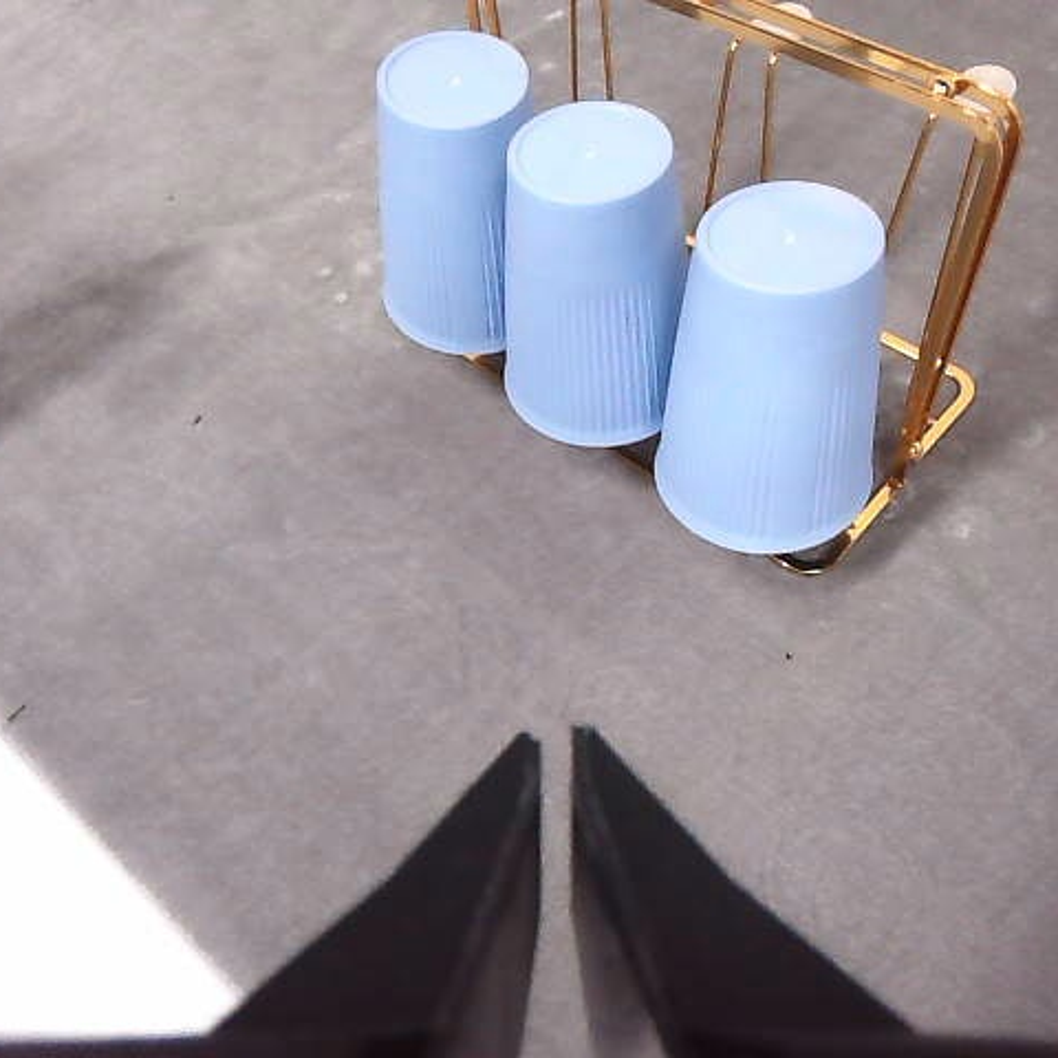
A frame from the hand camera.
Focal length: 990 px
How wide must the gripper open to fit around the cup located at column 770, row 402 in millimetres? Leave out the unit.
63

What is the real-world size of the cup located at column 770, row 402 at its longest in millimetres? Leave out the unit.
124

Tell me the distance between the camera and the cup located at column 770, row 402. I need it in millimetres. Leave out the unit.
306

